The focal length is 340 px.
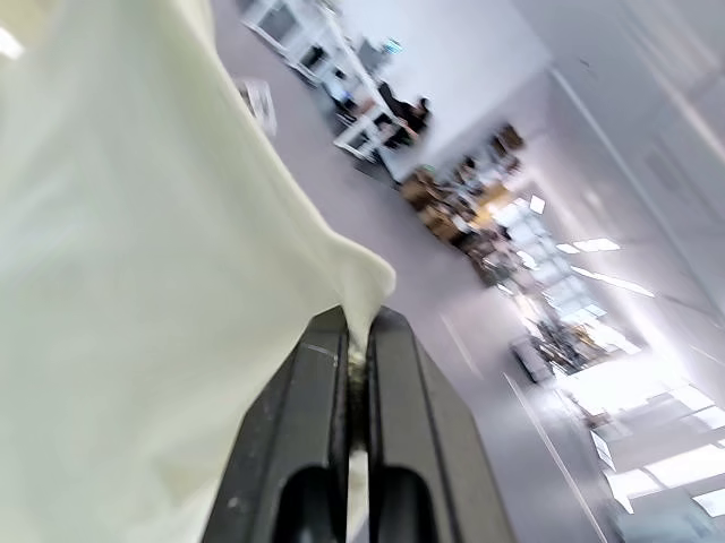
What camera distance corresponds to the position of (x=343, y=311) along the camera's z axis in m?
0.080

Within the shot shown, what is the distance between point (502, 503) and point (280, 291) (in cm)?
7.2

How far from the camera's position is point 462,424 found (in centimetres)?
6.0

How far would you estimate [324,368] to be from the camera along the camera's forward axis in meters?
0.067

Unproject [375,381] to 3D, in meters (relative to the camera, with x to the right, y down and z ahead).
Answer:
(0.002, 0.017, 0.065)

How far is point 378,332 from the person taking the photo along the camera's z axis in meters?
0.074

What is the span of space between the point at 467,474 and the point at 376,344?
0.093ft

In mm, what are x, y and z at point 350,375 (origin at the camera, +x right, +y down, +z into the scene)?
(-3, 19, 77)

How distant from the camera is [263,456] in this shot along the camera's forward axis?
0.182 feet

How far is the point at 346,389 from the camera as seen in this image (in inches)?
2.63

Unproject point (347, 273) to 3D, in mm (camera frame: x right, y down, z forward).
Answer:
(-4, -4, 80)

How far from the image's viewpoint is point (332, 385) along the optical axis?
0.064 m

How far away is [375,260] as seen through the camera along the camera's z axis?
0.079m

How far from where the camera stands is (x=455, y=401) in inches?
2.50
